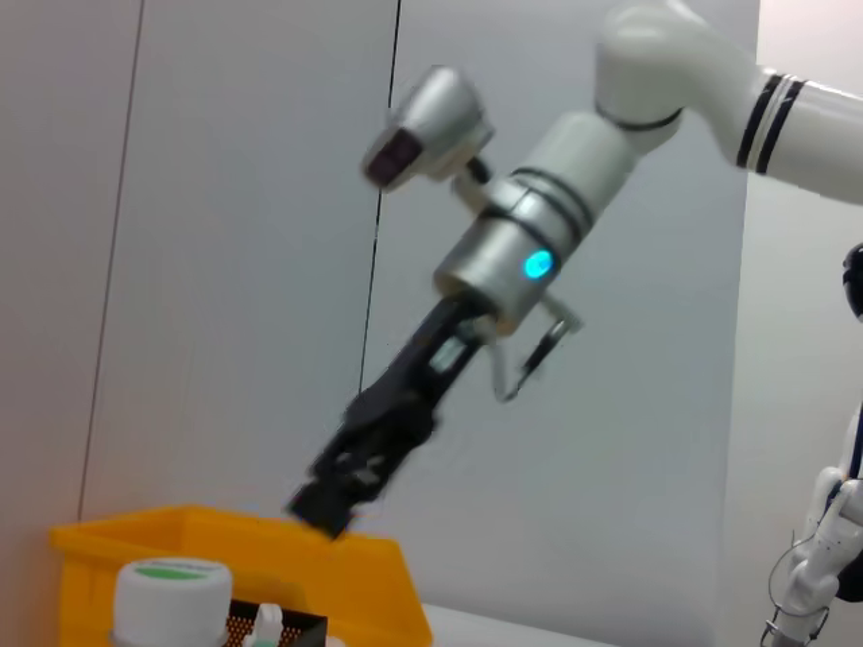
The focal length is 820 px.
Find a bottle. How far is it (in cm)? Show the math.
Pixel: (171, 603)
Edges: (115, 602), (229, 602)
Apparent size = 229 - 115 = 114 px
Actual size ≈ 3.0 cm
Depth = focal length * actual size / apparent size = 820 * 3.0 / 114 = 21.6 cm
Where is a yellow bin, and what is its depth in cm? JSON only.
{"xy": [352, 580], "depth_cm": 58.6}
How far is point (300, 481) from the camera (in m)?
0.844
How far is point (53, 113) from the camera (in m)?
0.531
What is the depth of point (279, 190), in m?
0.778
